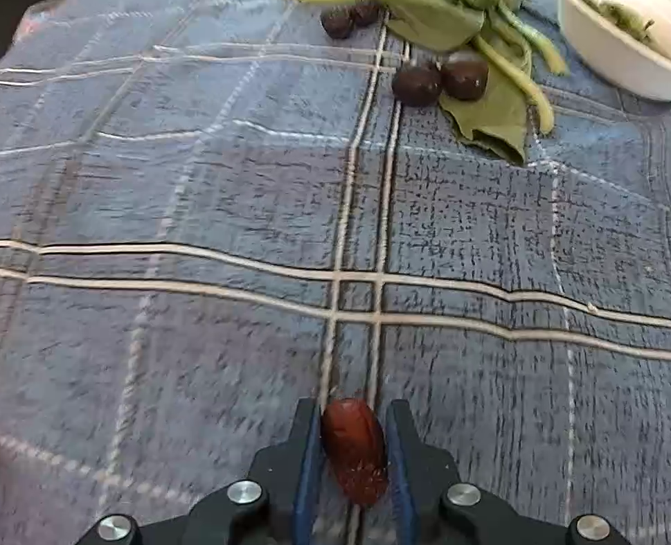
[request] From where this photo was taken, how far away is the red date seen at (352, 449)? Tell me briefly.
[reply] Around 10.9 cm.
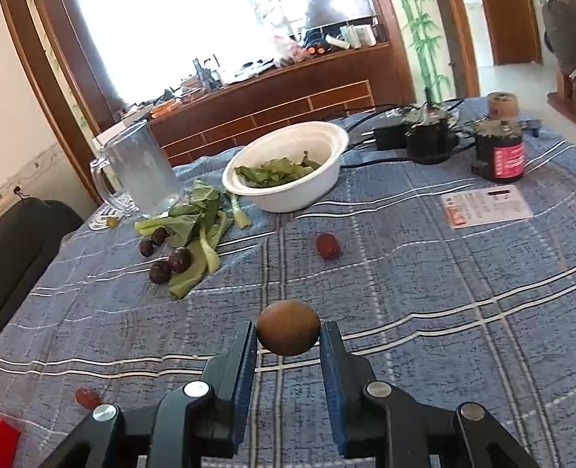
[request] From where this photo was taken, how far away is the red label seen at (501, 149)? Tell me briefly.
[reply] Around 24.8 cm.
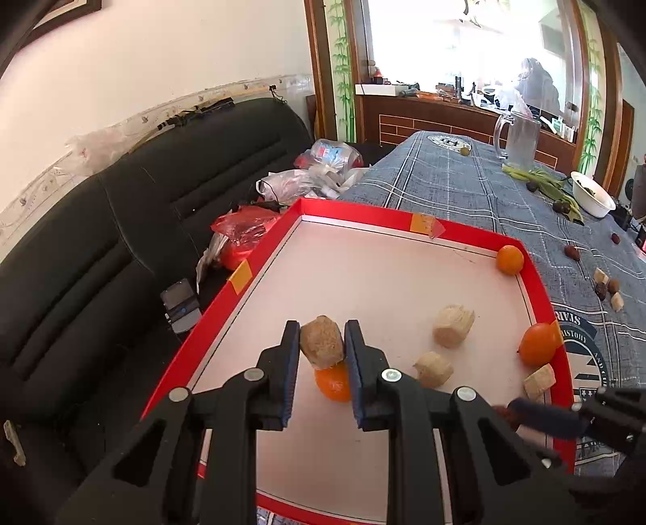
[request] From where this photo was taken, how far away is the beige chunk seen at (322, 341)? Tell me briefly.
[reply] Around 11.0 cm.
